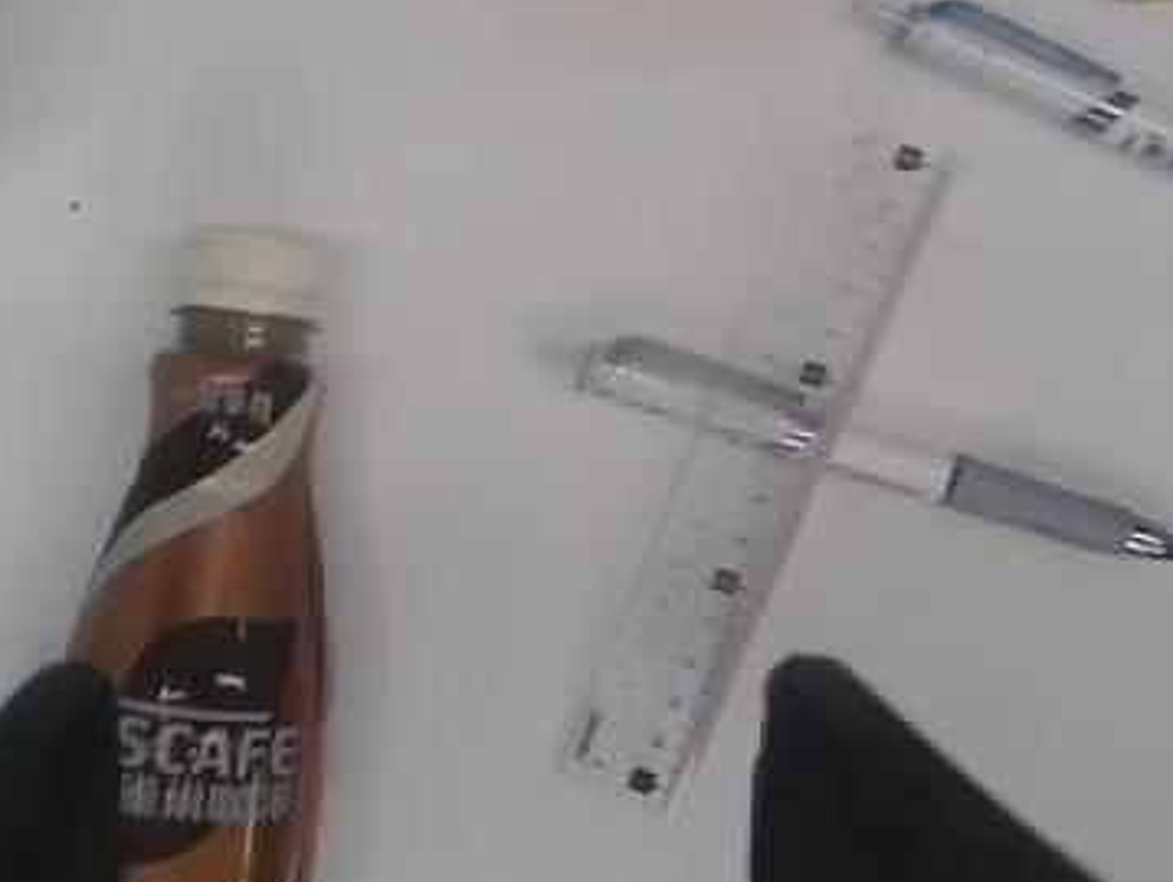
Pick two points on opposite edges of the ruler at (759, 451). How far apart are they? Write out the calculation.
Physical span ≈ 15.7 cm
Opposite edges: (616, 787), (890, 145)
Span in the image = sqrt((890 - 616)^2 + (787 - 145)^2) = 698 px
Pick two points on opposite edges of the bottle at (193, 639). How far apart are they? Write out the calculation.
Physical span ≈ 5.0 cm
Opposite edges: (76, 639), (322, 639)
Span in the image = 322 - 76 = 246 px
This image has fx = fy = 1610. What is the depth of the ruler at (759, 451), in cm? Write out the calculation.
Depth = focal length * physical span / span in the image = 1610 * 15.7 / 698 = 36.2 cm
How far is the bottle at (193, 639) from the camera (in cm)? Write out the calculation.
Depth = focal length * physical span / span in the image = 1610 * 5.0 / 246 = 32.7 cm
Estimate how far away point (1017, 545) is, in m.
0.361
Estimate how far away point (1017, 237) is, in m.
0.360
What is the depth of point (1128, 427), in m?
0.359
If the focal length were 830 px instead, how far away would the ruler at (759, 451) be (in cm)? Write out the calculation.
Depth = focal length * physical span / span in the image = 830 * 15.7 / 698 = 18.7 cm
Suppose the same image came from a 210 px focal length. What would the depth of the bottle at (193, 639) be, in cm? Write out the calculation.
Depth = focal length * physical span / span in the image = 210 * 5.0 / 246 = 4.3 cm
